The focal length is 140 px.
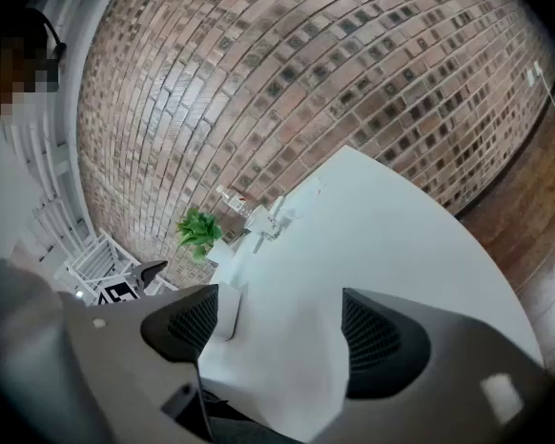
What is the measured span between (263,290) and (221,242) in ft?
1.272

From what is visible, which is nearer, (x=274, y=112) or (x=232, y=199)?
(x=274, y=112)

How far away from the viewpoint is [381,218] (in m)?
0.151

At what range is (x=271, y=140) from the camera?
443mm

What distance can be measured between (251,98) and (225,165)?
0.254 metres

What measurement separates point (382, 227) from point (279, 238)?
238 mm

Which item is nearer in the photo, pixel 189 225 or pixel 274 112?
pixel 274 112

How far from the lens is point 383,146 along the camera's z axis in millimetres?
386

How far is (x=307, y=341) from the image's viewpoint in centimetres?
12.7

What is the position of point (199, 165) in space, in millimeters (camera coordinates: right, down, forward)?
(-318, -231, 528)

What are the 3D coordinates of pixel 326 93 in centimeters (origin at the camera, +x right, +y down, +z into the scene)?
(14.3, -38.4, 33.1)

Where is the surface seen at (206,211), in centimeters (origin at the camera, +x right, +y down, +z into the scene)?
(-34.8, -4.9, 66.6)

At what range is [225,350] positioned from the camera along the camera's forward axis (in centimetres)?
21.7

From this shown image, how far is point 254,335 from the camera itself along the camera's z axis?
0.633ft

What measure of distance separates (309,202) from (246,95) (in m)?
0.393

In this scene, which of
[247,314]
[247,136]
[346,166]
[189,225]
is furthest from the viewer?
[189,225]

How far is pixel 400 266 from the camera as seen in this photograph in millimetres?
102

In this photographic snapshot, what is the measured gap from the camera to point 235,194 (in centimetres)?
54.3

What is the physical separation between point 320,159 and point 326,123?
11.9 cm

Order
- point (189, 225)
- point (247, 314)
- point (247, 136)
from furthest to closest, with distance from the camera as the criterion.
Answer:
point (189, 225)
point (247, 136)
point (247, 314)

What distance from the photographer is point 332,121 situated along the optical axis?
0.378 metres

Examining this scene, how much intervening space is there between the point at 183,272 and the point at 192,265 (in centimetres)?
24.4

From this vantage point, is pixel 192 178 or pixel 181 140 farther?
pixel 192 178
